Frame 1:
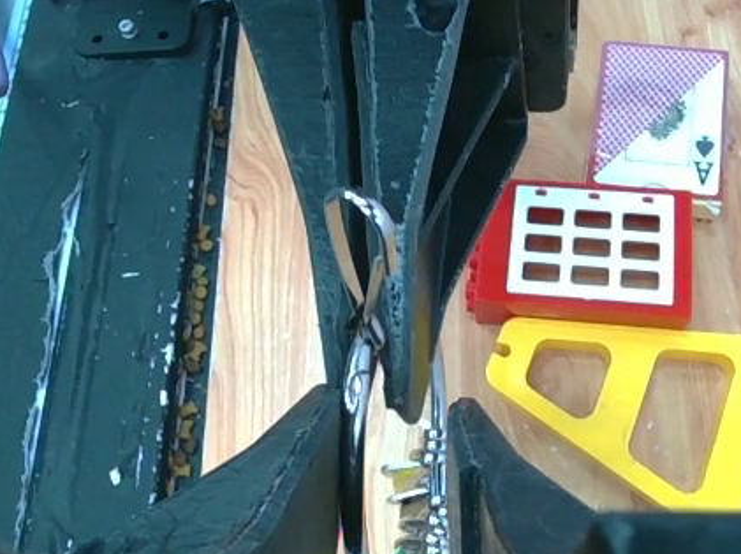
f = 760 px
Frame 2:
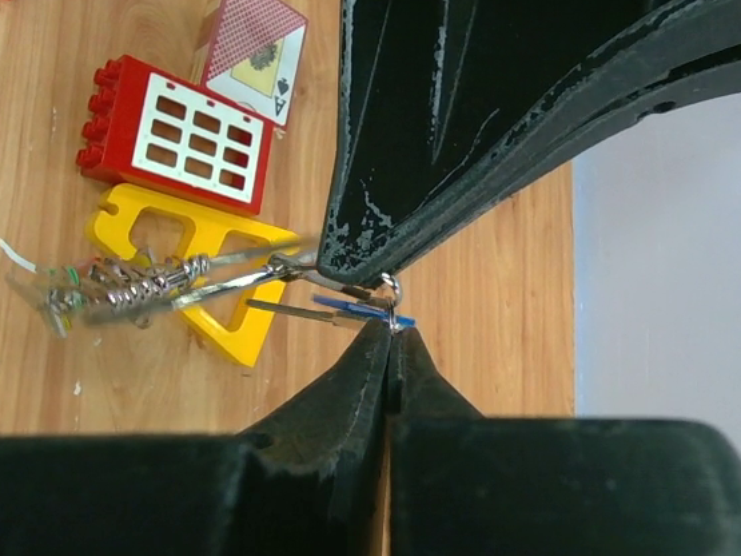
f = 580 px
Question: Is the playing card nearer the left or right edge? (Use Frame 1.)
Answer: Right.

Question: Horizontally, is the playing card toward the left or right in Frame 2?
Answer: Left.

